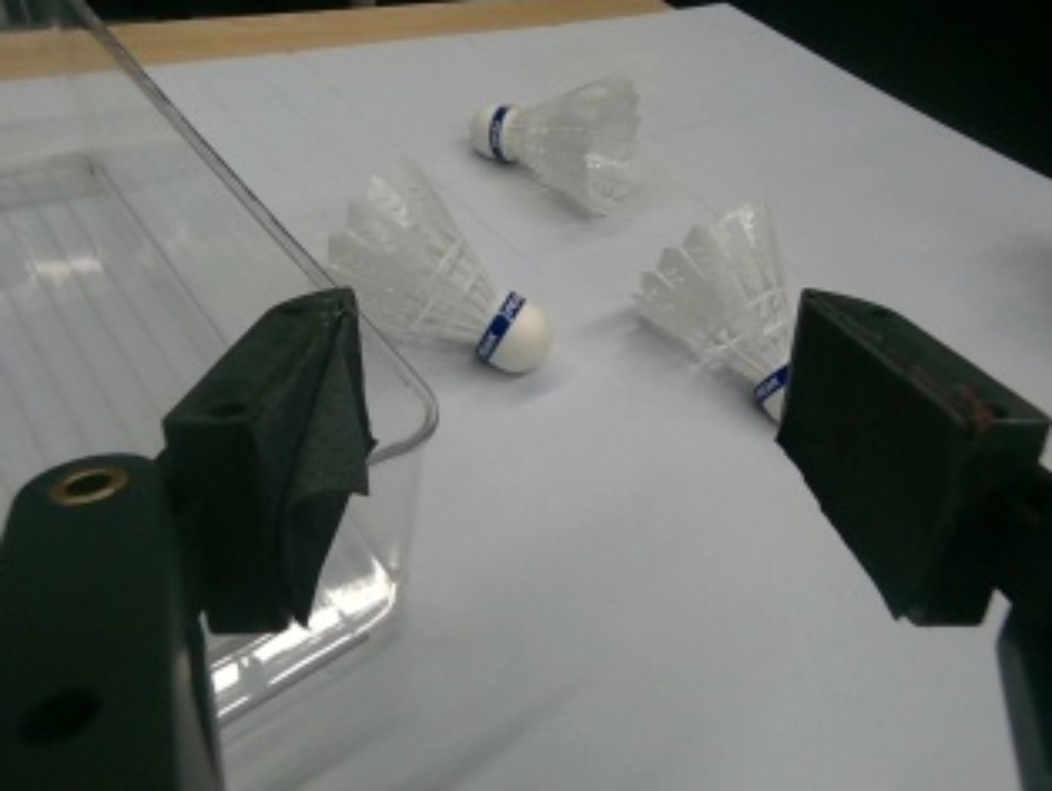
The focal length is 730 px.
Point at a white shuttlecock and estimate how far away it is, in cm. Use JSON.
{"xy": [567, 135], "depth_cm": 32.2}
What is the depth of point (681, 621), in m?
0.205
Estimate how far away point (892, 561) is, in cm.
8.7
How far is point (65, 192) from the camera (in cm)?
28.6
